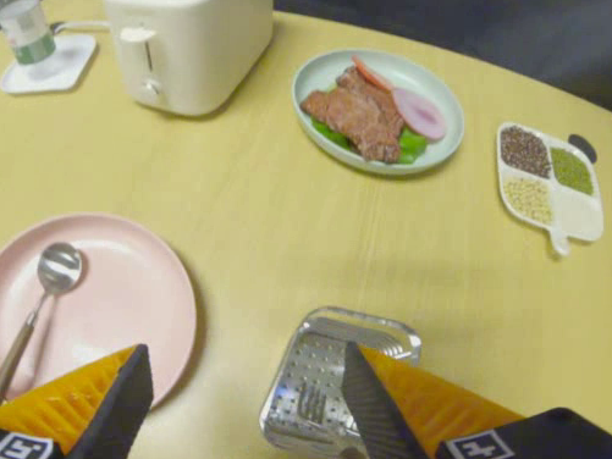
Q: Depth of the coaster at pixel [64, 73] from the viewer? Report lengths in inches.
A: 16.8 in
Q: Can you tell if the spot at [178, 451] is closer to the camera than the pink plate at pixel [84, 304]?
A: yes
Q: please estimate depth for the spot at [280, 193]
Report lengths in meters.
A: 0.371 m
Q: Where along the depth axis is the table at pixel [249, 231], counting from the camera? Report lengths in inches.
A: 13.8 in
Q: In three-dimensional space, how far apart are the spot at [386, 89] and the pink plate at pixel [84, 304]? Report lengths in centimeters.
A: 39.6 cm
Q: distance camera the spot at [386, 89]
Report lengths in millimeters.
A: 419 mm
